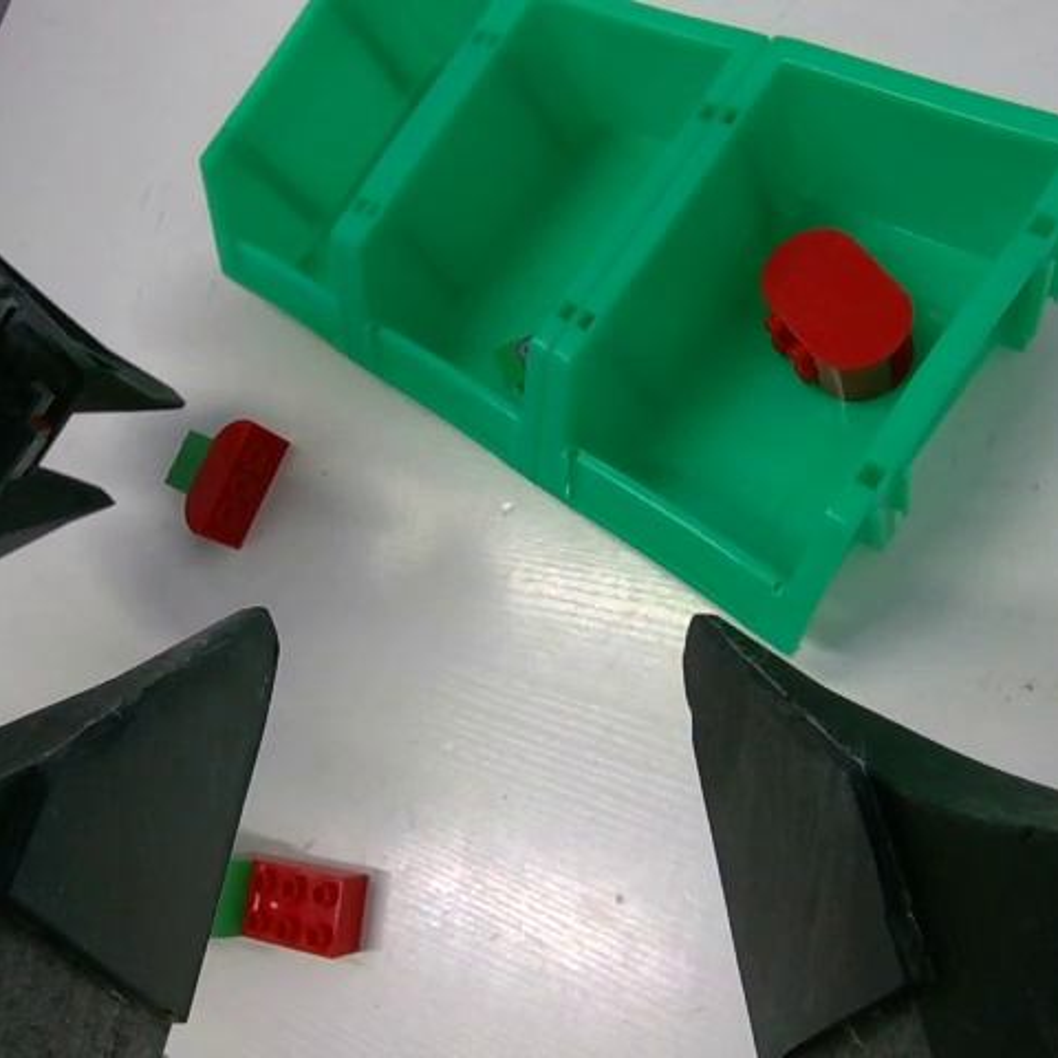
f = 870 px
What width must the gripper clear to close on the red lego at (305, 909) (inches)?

1.3in

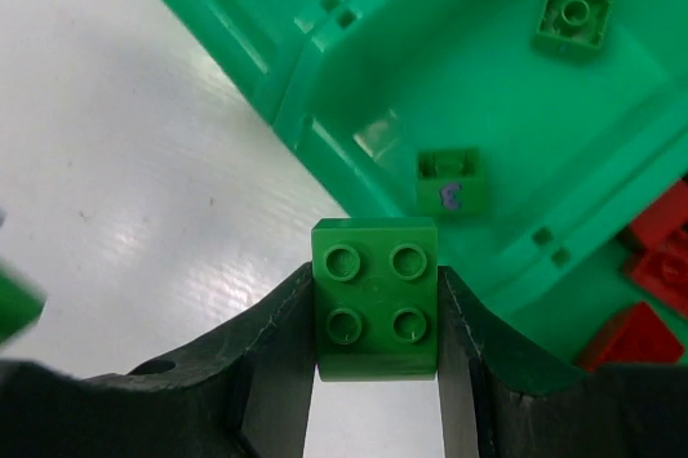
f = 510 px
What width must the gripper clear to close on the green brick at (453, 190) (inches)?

1.2in

